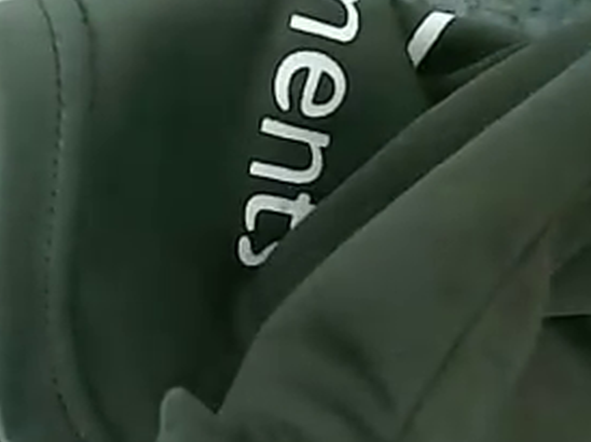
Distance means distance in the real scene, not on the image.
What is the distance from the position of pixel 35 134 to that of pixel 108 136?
12 mm

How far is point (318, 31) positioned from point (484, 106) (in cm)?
3.2

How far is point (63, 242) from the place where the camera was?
15.0 centimetres

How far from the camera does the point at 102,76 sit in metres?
0.151

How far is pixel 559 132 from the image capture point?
158mm

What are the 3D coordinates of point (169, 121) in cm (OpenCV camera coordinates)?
(-2.1, -1.6, 16.2)

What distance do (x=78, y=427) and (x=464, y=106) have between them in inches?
3.43

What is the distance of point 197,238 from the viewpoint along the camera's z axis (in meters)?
0.168

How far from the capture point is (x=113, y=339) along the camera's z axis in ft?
0.515

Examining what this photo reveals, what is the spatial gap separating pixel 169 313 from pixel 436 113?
0.060m

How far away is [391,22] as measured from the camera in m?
0.187

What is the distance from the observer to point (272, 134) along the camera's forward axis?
0.569 feet

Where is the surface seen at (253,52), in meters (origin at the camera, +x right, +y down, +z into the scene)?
(-0.007, -0.028, 0.170)

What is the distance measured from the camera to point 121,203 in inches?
6.17

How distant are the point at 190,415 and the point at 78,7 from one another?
64 millimetres

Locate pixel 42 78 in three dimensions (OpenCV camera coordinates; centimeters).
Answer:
(-3.7, -2.1, 14.6)

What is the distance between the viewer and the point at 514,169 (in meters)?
0.156
